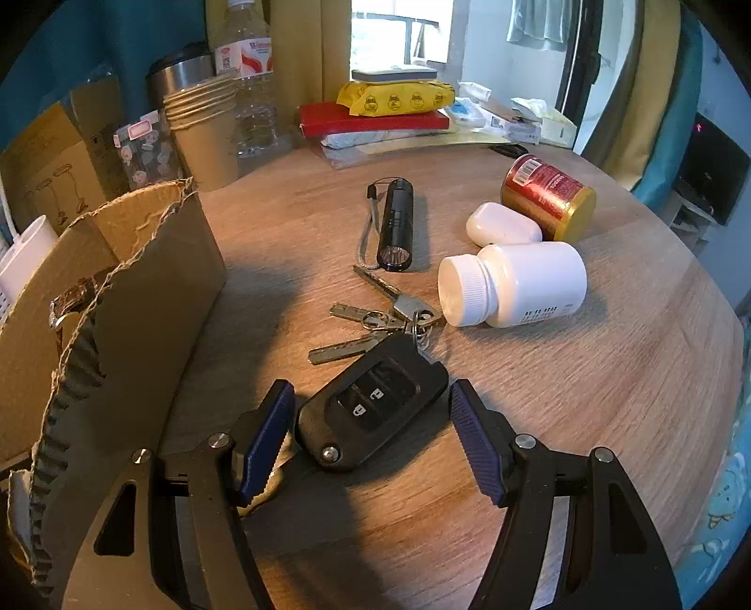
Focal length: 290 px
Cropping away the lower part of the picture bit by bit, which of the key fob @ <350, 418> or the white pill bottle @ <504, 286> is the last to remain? the white pill bottle
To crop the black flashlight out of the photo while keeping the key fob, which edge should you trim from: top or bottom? top
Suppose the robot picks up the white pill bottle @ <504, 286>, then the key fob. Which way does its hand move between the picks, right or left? left
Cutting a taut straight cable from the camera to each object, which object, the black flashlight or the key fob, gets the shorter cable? the key fob
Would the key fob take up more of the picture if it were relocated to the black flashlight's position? no
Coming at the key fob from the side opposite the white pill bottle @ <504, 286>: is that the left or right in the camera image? left
